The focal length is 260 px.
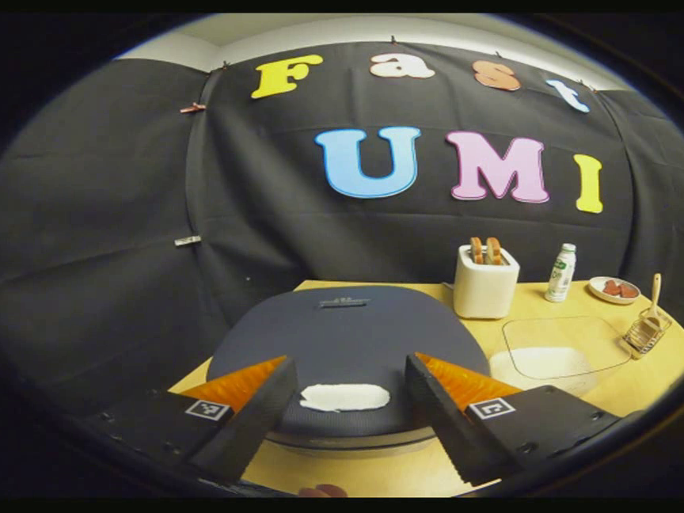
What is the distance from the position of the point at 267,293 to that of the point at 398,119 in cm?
85.8

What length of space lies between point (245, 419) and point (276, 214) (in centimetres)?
80.9

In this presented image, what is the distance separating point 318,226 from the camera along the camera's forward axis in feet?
2.721

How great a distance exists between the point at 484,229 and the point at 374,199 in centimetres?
37.2

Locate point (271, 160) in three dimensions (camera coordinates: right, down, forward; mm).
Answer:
(-241, -368, 772)

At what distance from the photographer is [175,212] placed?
77.3cm

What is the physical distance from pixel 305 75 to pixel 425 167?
1.833 ft

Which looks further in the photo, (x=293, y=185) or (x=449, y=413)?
(x=293, y=185)

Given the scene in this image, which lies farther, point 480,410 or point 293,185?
point 293,185

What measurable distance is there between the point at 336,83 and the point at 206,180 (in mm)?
615

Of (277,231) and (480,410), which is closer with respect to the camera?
(480,410)

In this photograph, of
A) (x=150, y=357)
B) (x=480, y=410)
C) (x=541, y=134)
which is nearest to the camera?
(x=480, y=410)

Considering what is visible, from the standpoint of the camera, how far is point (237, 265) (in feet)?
3.059

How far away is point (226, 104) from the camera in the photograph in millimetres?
710

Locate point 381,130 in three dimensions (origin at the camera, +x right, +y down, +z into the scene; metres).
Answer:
(0.122, -0.448, 0.690)

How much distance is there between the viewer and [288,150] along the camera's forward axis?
75.9 centimetres

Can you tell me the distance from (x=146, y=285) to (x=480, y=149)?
3.950 ft

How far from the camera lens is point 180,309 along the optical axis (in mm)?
813

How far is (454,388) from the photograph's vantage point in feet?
0.304

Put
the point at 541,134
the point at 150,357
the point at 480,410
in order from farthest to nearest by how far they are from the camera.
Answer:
1. the point at 150,357
2. the point at 541,134
3. the point at 480,410

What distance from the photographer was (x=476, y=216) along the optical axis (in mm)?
711

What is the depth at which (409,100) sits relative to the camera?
2.091ft

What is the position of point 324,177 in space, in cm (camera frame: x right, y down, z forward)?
(-5.9, -29.0, 78.0)
